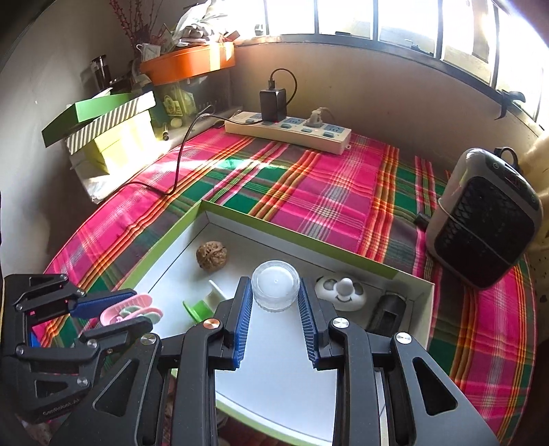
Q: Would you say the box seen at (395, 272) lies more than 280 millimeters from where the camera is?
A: Nope
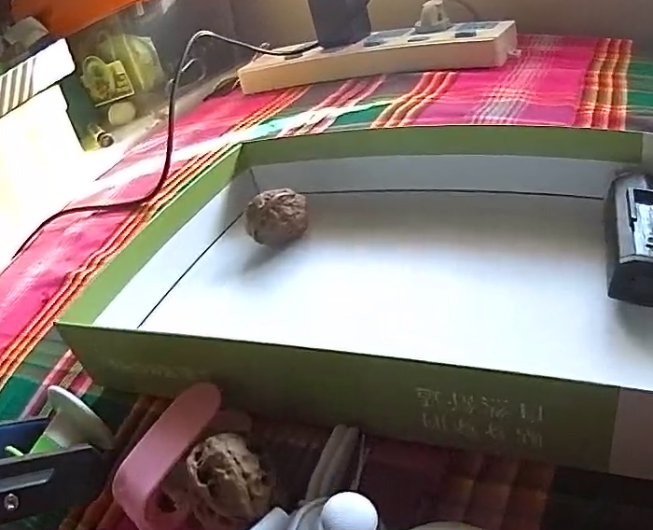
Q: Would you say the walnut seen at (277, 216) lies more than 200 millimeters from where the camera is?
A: Yep
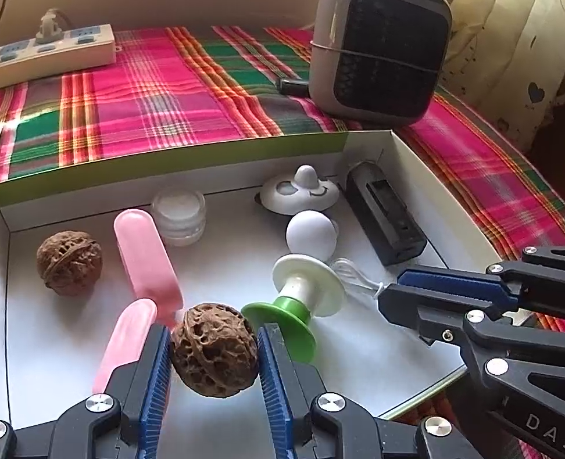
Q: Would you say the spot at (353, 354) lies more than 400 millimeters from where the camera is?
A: Nope
